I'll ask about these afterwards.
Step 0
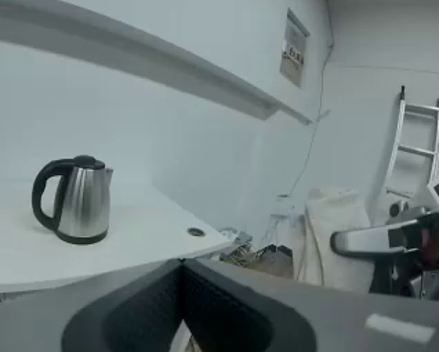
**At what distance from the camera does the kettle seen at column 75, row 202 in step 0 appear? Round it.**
About 42 centimeters from the camera.

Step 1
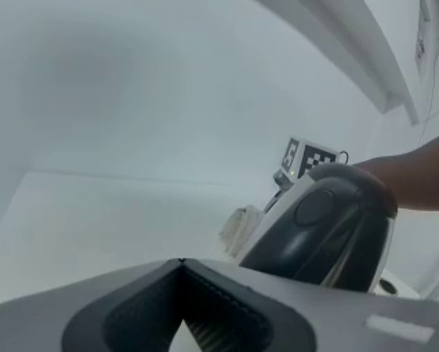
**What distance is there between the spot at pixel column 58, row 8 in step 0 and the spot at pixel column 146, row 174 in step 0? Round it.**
About 84 centimeters apart.

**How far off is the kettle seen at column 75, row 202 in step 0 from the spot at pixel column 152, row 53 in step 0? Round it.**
It's about 77 centimeters.

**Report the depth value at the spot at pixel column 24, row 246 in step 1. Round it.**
It's roughly 21 centimeters from the lens.

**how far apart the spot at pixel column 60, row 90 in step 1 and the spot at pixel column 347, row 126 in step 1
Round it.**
The distance is about 111 centimeters.

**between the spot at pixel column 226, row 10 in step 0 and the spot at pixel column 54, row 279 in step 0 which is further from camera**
The spot at pixel column 226, row 10 in step 0 sits farther back.

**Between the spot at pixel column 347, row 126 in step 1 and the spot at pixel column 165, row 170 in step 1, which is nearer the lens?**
The spot at pixel column 165, row 170 in step 1, by the look of it.

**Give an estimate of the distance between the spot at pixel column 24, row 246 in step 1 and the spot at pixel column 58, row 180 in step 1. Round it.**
The distance is about 21 centimeters.

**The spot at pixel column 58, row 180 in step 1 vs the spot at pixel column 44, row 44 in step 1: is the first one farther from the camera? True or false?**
True

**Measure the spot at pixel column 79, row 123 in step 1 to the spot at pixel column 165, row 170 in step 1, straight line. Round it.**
24 centimeters

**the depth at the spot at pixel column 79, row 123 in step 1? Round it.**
37 centimeters.

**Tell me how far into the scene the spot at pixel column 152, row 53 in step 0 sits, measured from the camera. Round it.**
Somewhere near 84 centimeters.

